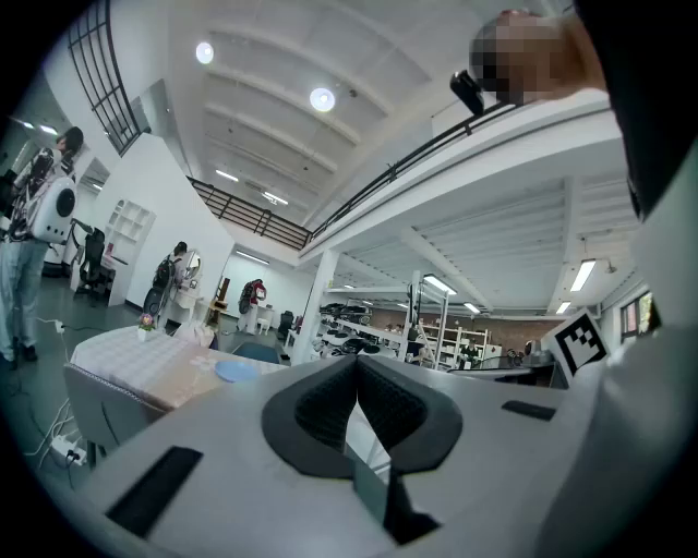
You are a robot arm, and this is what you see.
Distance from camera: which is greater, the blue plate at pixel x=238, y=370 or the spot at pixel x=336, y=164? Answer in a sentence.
Of the blue plate at pixel x=238, y=370 and the spot at pixel x=336, y=164, the more remote from the camera is the spot at pixel x=336, y=164.

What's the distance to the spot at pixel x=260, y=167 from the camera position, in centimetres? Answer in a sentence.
In this image, the depth of the spot at pixel x=260, y=167 is roughly 568.7 centimetres.

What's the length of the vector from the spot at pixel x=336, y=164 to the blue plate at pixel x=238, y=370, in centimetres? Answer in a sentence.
In the real scene, the spot at pixel x=336, y=164 and the blue plate at pixel x=238, y=370 are separated by 671.3 centimetres, point to point.

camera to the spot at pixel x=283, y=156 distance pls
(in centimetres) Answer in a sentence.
The distance from the camera to the spot at pixel x=283, y=156 is 514.5 centimetres.

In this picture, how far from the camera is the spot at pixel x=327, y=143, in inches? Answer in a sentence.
From the lens, the spot at pixel x=327, y=143 is about 183.1 inches away.

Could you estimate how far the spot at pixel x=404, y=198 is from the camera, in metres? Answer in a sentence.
Along the camera's viewing axis, the spot at pixel x=404, y=198 is 1.647 metres out.

